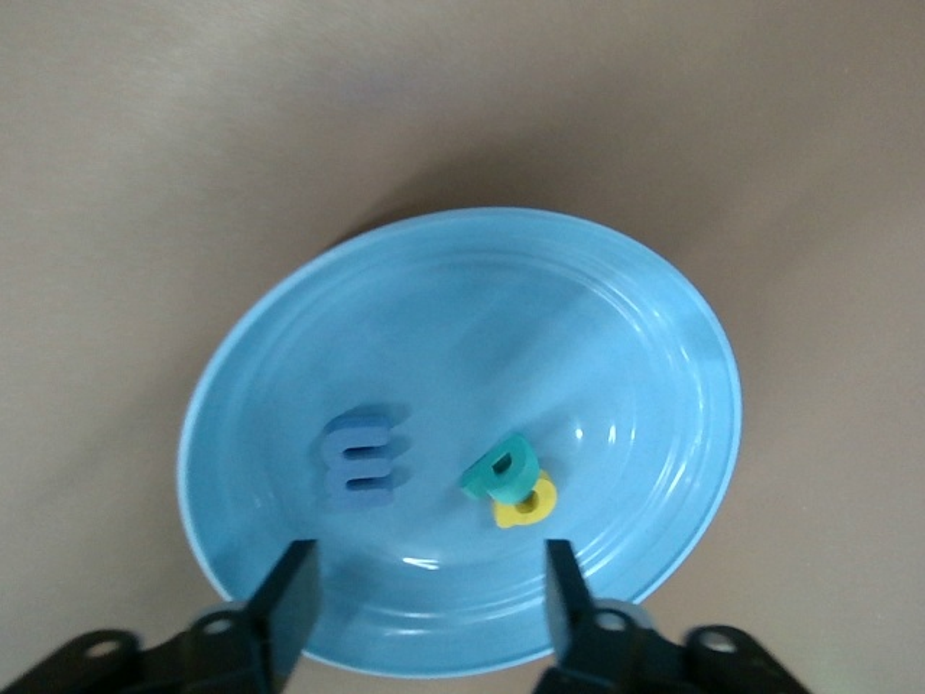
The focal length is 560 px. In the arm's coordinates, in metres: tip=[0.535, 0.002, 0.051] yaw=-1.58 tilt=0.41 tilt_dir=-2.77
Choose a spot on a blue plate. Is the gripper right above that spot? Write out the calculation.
Blue plate: at (470, 326)
Spot straight below the gripper: (416, 455)
Error right in the image: about 0.023 m
Error up in the image: about 0.050 m
Image right, in the arm's axes = (cos(yaw), sin(yaw)) = (cos(-1.58), sin(-1.58)) = (-0.009, -1.000)
Image up, in the arm's axes = (-sin(yaw), cos(yaw)) = (1.000, -0.009)
Move = error right * image right + error up * image up = 0.023 * (-0.009, -1.000) + 0.050 * (1.000, -0.009) = (0.050, -0.023) m
Target = tip + move = (0.535, 0.002) + (0.050, -0.023) = (0.585, -0.021) m
Length of the move = sqrt(0.050^2 + (-0.023)^2) = 0.055 m
Lined up (within 0.02 m)? 0.055 >= 0.02, so no
